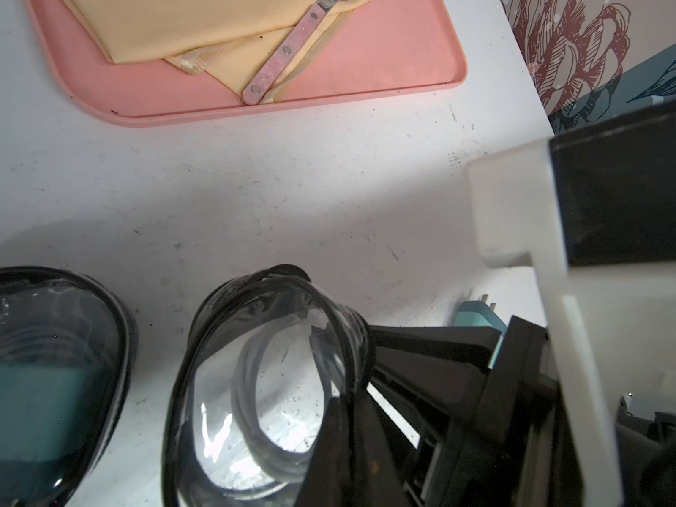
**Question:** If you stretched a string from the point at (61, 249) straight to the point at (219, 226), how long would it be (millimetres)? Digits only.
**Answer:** 80

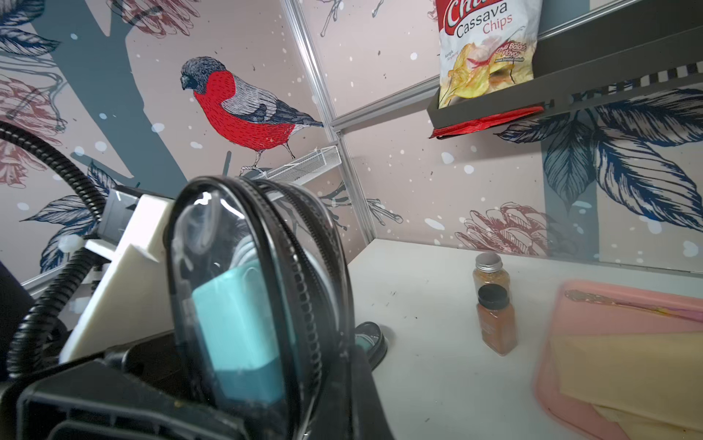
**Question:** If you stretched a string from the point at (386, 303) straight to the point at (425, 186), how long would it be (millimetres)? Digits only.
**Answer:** 339

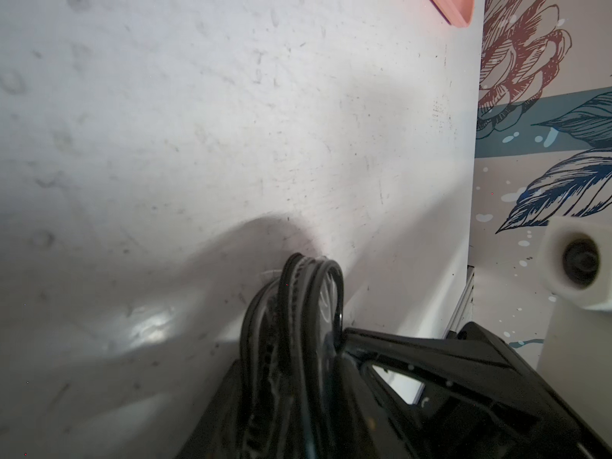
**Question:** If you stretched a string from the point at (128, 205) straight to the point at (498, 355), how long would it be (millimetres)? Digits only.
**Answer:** 173

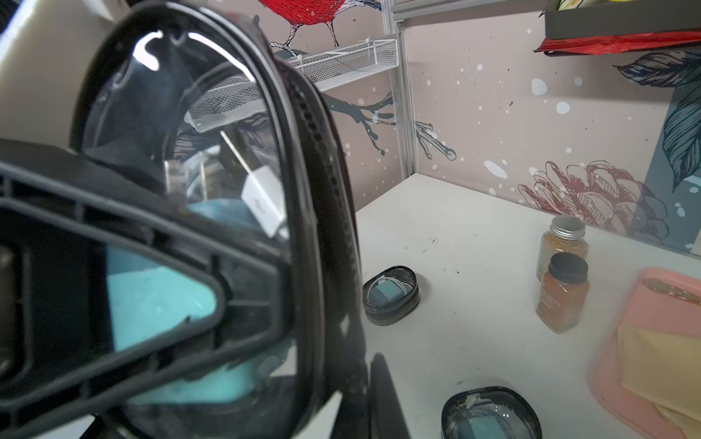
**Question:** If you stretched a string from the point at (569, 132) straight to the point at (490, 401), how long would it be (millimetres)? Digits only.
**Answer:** 501

